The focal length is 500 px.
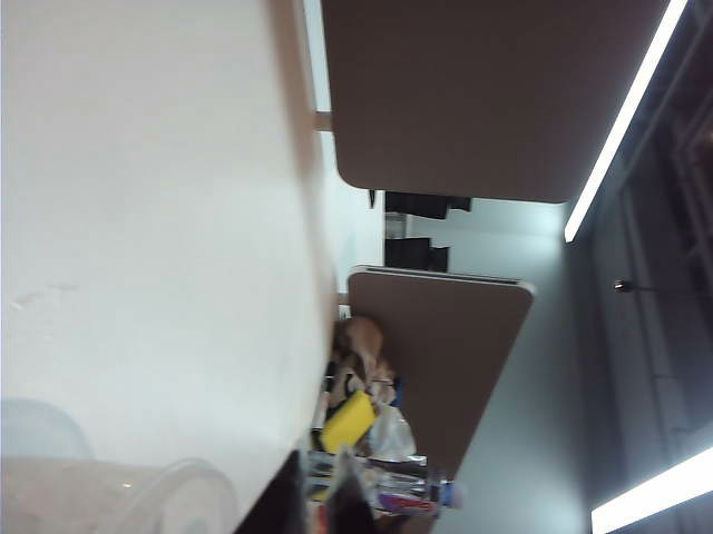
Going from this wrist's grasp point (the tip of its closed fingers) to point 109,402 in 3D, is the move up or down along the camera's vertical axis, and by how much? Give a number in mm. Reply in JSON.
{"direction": "down", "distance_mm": 27}

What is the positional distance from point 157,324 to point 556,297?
589.4 cm

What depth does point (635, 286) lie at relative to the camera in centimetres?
468.5

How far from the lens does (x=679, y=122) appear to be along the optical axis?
473.1 centimetres

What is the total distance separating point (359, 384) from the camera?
2.940ft

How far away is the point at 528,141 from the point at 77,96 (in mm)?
496

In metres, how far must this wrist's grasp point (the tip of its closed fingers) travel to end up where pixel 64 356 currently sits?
0.16

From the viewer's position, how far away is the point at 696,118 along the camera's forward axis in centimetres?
450.3

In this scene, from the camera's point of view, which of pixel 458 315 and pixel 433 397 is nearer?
pixel 458 315

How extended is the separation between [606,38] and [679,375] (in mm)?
4378

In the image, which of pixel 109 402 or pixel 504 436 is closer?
pixel 109 402

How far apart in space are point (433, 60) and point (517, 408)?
5.05 m

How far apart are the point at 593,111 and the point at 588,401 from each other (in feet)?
16.93

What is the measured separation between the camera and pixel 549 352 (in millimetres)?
5378

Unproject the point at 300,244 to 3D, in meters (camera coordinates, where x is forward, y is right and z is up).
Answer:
(0.604, -0.079, 0.029)

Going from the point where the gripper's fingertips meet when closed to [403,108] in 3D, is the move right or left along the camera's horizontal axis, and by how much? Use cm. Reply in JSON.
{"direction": "right", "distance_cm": 5.2}

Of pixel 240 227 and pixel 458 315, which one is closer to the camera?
pixel 240 227

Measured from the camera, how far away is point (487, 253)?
20.057ft

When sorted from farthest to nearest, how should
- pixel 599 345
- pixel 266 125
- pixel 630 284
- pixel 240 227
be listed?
pixel 599 345
pixel 630 284
pixel 266 125
pixel 240 227

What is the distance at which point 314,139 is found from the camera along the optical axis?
0.62 meters

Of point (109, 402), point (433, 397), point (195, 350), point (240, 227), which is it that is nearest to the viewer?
point (109, 402)

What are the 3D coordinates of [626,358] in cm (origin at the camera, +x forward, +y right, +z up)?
(483.3, 247.7, -85.9)

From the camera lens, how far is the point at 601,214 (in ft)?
19.29

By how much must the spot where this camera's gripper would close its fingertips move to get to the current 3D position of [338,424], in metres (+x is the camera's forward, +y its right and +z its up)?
(0.737, -0.037, -0.219)

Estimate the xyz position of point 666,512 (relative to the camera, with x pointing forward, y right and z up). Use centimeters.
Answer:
(342.0, 203.3, -165.1)

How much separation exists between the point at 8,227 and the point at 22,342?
0.04 meters

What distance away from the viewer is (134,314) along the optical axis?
0.26m
